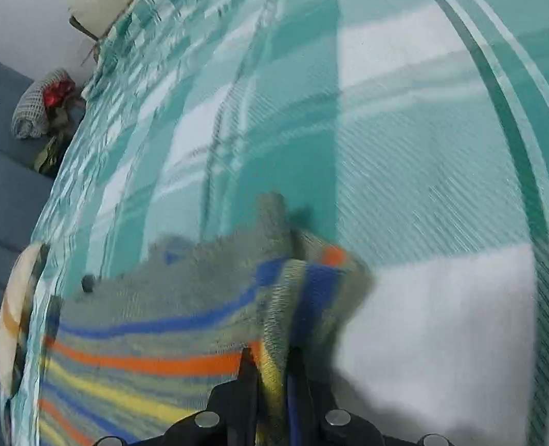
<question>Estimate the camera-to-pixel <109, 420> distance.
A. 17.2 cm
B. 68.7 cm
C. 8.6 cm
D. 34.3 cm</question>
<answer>A.</answer>
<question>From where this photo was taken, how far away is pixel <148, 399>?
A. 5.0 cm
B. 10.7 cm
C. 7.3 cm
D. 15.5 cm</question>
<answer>D.</answer>
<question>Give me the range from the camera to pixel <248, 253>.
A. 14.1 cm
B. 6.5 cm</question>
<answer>A.</answer>
